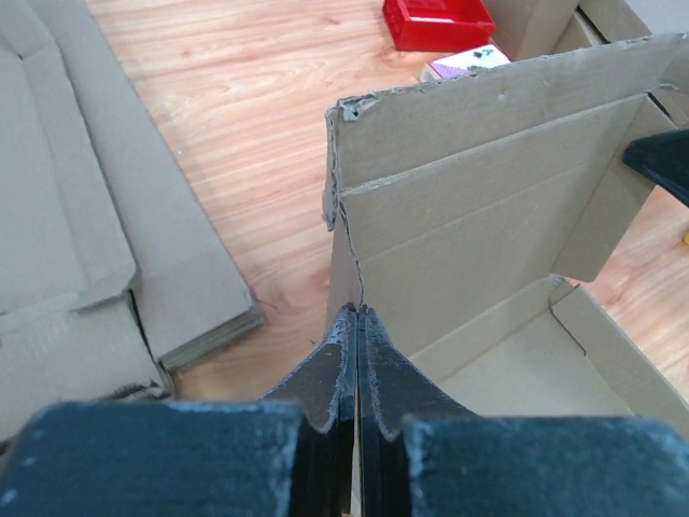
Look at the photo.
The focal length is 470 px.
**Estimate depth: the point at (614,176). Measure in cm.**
25.1 cm.

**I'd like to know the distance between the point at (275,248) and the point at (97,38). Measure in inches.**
8.1 in.

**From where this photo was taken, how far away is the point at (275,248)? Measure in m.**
0.321 m.

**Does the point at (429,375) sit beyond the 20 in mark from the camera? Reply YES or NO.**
NO.

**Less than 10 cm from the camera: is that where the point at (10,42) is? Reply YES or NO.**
NO.

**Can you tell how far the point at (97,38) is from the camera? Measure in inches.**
13.7 in.

